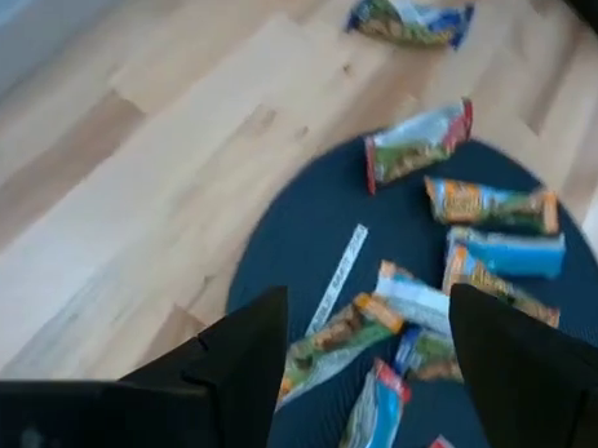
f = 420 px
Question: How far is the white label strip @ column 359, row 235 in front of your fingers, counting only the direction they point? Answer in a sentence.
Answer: Counting only the direction the gripper points, the white label strip @ column 359, row 235 is ahead of the jaw tips by 201 millimeters.

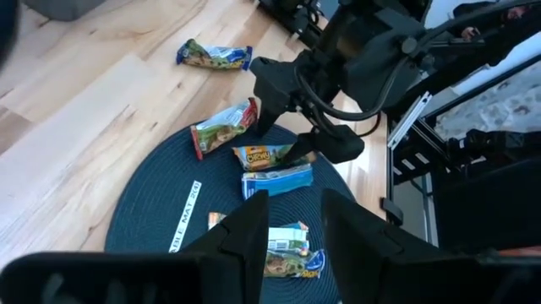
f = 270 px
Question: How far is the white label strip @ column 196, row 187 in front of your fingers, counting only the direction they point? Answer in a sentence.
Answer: Counting only the direction the gripper points, the white label strip @ column 196, row 187 is ahead of the jaw tips by 194 millimeters.

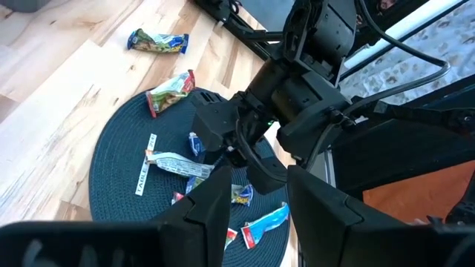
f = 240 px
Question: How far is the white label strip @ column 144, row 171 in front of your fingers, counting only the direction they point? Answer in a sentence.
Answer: Counting only the direction the gripper points, the white label strip @ column 144, row 171 is ahead of the jaw tips by 203 millimeters.

